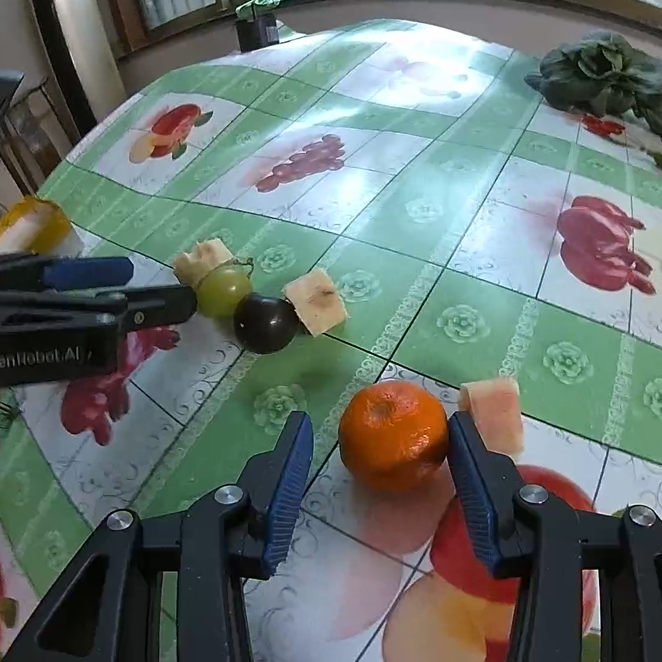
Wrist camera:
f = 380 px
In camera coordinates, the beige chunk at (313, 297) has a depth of 0.150 m.
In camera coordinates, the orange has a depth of 0.103 m.
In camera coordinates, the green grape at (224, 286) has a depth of 0.165 m.
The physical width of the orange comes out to 0.032 m.
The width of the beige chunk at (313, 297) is 0.018 m.
